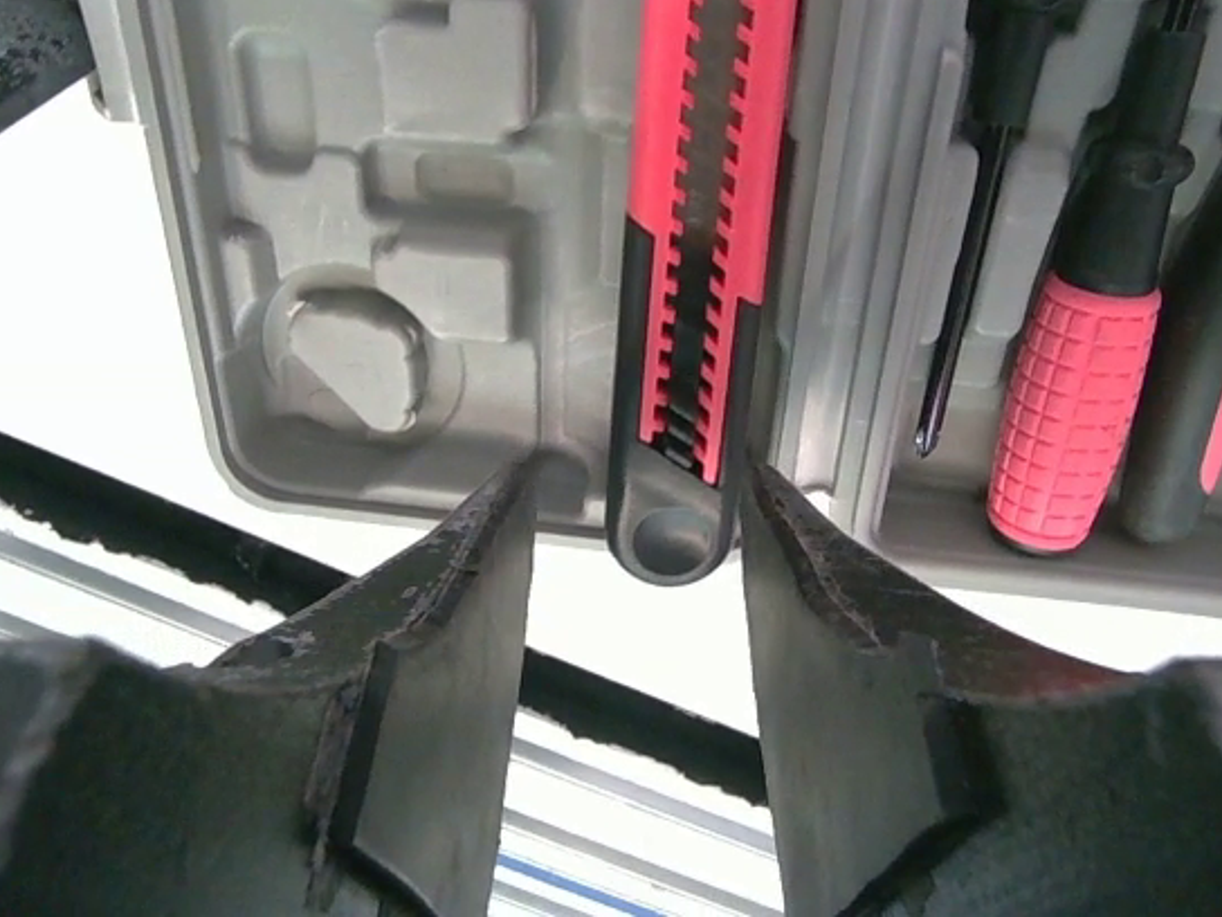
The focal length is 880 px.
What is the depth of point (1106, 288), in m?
0.15
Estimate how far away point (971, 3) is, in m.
0.14
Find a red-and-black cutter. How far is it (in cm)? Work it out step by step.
Pixel: (697, 176)
Edge pixels: (630, 203), (771, 213)
Size in the image = sqrt((771 - 630)^2 + (213 - 203)^2) = 141 px
Physical size: about 2.3 cm
Distance from the camera = focal length * physical size / size in the image = 880 * 2.3 / 141 = 14.4 cm
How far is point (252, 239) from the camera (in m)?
0.17
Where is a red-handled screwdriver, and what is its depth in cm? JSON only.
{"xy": [1065, 412], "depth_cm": 15.8}
